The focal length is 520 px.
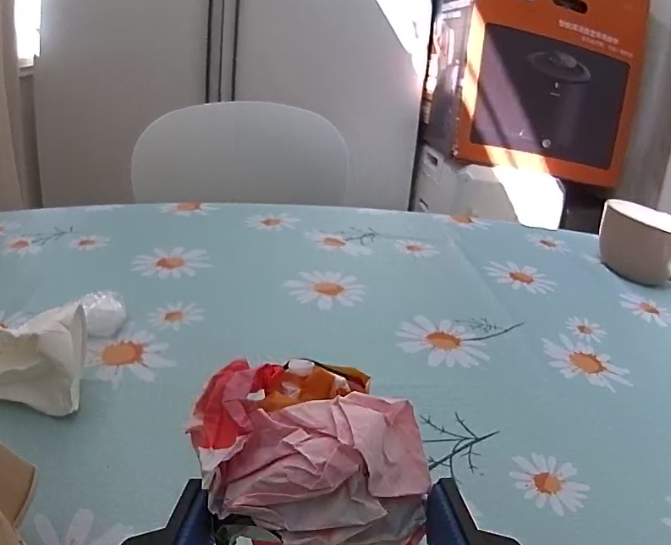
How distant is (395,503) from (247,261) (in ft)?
1.115

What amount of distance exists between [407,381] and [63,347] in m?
0.187

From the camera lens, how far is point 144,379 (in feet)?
0.888

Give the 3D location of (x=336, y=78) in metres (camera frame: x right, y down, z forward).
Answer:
(0.006, -0.484, 1.230)

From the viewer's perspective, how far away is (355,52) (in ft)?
3.970

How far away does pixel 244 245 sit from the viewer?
46.0 cm

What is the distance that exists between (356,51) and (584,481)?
1182mm

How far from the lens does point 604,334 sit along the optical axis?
37.4 cm

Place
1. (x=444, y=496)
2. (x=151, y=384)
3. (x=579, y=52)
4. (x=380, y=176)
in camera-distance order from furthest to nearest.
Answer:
(x=380, y=176) → (x=579, y=52) → (x=151, y=384) → (x=444, y=496)

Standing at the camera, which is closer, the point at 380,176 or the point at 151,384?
the point at 151,384

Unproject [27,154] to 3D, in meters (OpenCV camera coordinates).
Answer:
(-0.808, -0.350, 1.198)

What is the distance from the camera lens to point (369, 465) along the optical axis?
0.326 feet

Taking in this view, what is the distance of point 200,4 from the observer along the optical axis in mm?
1118

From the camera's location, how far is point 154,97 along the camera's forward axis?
47.18 inches

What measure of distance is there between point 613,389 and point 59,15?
1378 millimetres

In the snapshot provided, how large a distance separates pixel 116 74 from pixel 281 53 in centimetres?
41.0

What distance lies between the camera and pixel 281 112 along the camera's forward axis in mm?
952

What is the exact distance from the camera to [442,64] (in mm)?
1161

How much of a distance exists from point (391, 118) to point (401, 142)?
7.2cm

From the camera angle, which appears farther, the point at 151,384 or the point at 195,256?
the point at 195,256

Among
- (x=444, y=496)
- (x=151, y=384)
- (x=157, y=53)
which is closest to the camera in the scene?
(x=444, y=496)

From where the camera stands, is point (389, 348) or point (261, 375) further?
point (389, 348)

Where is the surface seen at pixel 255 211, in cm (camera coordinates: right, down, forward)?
(-8.5, -6.7, 55.5)
